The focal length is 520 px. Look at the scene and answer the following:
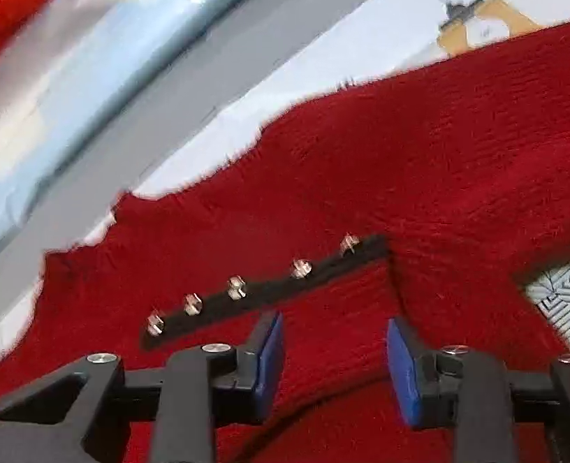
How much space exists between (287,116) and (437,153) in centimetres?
10.6

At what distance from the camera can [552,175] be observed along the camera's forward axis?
9.24 inches

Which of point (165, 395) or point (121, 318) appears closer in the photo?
point (165, 395)

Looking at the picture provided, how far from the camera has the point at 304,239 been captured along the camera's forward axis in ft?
1.014

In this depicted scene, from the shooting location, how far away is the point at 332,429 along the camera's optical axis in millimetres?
248

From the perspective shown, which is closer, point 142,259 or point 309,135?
point 309,135

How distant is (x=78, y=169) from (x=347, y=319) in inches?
14.63

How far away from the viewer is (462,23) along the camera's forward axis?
32.7 cm

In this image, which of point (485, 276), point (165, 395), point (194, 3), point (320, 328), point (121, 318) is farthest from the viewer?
point (194, 3)

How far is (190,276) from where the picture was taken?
0.350 meters

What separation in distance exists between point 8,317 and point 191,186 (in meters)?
0.277

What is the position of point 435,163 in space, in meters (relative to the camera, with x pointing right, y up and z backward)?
(0.083, 0.038, -0.282)

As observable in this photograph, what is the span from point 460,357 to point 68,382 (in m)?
0.073

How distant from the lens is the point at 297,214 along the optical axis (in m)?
0.320

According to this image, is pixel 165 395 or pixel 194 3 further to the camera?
pixel 194 3

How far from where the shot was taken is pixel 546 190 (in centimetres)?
23.3

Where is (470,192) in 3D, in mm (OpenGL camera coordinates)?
(96, 20, -261)

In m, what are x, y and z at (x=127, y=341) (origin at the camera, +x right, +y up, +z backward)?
(-0.113, -0.078, -0.357)

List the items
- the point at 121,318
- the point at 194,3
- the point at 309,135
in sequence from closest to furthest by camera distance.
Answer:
the point at 309,135
the point at 121,318
the point at 194,3

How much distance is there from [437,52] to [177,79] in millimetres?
258

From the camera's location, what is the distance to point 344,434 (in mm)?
244

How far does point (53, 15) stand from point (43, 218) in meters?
0.261

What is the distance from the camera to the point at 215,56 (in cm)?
46.4
